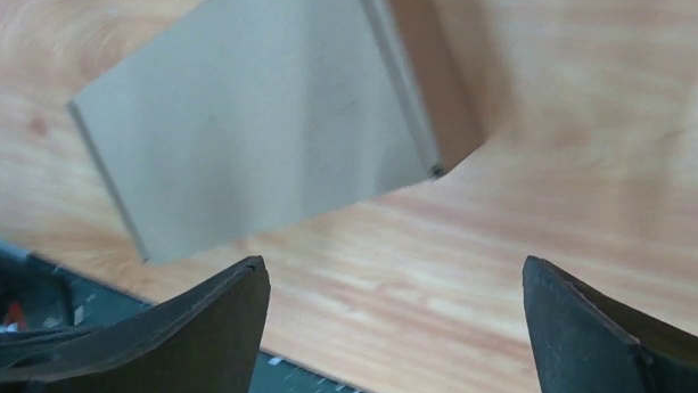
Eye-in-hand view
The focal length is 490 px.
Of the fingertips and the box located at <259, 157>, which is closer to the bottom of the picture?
The fingertips are nearer the bottom of the picture than the box located at <259, 157>.

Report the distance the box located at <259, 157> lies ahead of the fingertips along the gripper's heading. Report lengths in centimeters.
The box located at <259, 157>: 6.3 centimeters.

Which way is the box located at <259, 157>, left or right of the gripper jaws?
The answer is left.

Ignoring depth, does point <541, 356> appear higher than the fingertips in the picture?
No.

